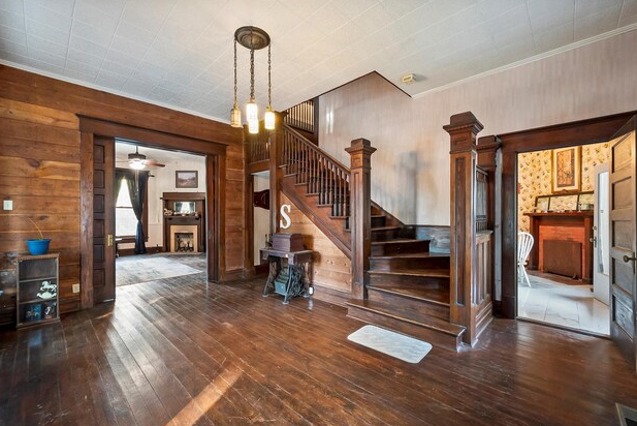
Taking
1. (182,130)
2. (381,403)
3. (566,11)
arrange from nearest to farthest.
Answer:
(381,403)
(566,11)
(182,130)

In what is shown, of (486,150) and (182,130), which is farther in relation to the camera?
(182,130)

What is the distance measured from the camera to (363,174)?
351cm

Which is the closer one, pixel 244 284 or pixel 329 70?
pixel 329 70

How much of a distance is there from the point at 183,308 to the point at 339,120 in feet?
14.2

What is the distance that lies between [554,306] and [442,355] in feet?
7.99

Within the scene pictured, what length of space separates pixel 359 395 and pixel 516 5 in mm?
3492

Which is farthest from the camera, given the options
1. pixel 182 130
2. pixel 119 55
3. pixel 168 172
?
pixel 168 172

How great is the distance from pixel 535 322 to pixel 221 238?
4906 millimetres

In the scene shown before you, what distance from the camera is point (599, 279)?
13.1 ft

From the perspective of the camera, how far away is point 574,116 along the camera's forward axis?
9.66 feet

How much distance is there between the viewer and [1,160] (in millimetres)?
3182

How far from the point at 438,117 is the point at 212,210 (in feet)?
13.8

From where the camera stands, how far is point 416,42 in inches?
116

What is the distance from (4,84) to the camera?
322 cm

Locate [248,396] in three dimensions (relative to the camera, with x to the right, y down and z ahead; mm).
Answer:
(-501, 1305, 1914)

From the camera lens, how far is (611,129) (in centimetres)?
282

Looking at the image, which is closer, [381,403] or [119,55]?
[381,403]

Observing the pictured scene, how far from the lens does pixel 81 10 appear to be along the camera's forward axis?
8.14ft

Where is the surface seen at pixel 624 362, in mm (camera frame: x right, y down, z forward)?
(2638, 1291, 2346)

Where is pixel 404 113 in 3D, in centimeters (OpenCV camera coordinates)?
(138, -160, 439)

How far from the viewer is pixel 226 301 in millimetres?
4034

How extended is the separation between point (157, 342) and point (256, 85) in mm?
3476
